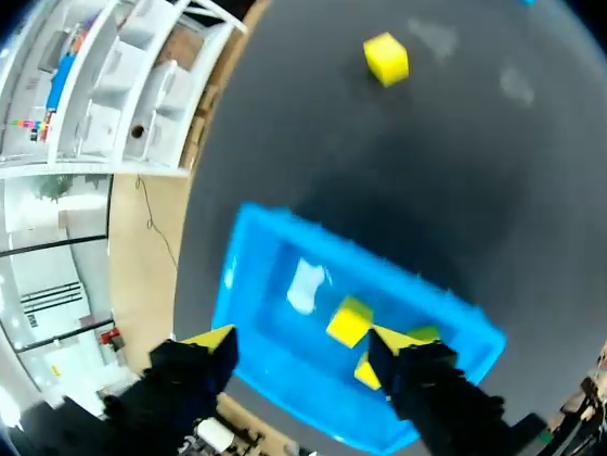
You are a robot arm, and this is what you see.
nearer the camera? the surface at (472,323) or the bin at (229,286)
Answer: The surface at (472,323).
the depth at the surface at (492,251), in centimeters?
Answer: Approximately 15.4 centimeters.
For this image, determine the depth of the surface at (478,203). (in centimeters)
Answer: Approximately 15.9 centimeters.
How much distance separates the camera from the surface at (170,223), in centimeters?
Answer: Approximately 140.8 centimeters.
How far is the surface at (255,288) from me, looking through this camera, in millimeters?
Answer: Approximately 229 millimeters.
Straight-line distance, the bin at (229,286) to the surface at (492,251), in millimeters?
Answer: Approximately 242 millimeters.
